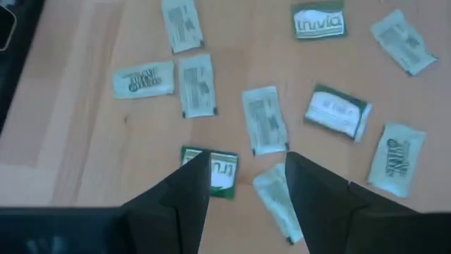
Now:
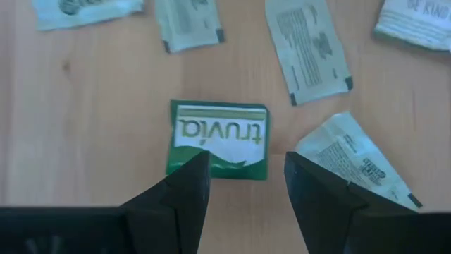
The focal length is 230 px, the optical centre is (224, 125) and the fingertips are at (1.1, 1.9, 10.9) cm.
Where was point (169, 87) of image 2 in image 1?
[182, 138]
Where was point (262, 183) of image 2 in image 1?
[230, 202]
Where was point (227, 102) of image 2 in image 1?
[215, 150]
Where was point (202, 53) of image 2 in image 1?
[204, 120]
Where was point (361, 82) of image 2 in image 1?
[294, 146]
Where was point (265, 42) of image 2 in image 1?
[240, 117]
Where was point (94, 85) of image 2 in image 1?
[140, 133]
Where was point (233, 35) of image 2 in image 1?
[222, 111]
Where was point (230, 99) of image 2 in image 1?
[216, 148]
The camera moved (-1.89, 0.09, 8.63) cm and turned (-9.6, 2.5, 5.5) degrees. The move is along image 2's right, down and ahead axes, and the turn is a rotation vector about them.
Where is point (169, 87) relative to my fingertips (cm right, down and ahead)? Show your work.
Same point in image 1: (182, 138)
Lens distortion: small
Corrected for the turn = (182, 138) rotated by (9.6, -2.5, -5.5) degrees = (171, 104)
Disparity in y = 104 − 87 = 17 px
Pixels from centre = 104 − 125 = -21 px
Depth = (focal length × move down − pixels from centre × move ahead) / disparity = (230 × 0.09 − (-21) × 8.63) / 17 = (20.7 − (-181.23)) / 17 = 201.93 / 17 = 11.9 cm
Right of the camera = (x − centre x) × depth / focal length = (169 − 224) × 11.9 / 230 = -2.8 cm
Down from the camera = (y − centre y) × depth / focal length = (87 − 125) × 11.9 / 230 = -2.0 cm
From the fingertips = (right, down, depth) − fingertips = (-2.8, -2.0, 11.9) − (1.1, 1.9, 10.9) = (-3.9, -3.9, 1.0) cm
Between the fingers? no
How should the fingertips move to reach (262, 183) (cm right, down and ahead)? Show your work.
Same point in image 1: (230, 202)
Lens distortion: small
Corrected for the turn = (230, 202) rotated by (9.6, -2.5, -5.5) degrees = (225, 161)
Disparity in x = 225 − 262 = -37 px
Pixels from centre = 225 − 224 = 1 px
Depth = (focal length × move right − pixels from centre × move ahead) / disparity = (230 × (-1.89) − 1 × 8.63) / (-37) = (-434.7 − 8.63) / (-37) = -443.33 / (-37) = 12.0 cm
Right of the camera = (x − centre x) × depth / focal length = (262 − 224) × 12.0 / 230 = 2.0 cm
Down from the camera = (y − centre y) × depth / focal length = (183 − 125) × 12.0 / 230 = 3.0 cm
From the fingertips = (right, down, depth) − fingertips = (2.0, 3.0, 12.0) − (1.1, 1.9, 10.9) = (0.9, 1.1, 1.1) cm
Between the fingers? maybe
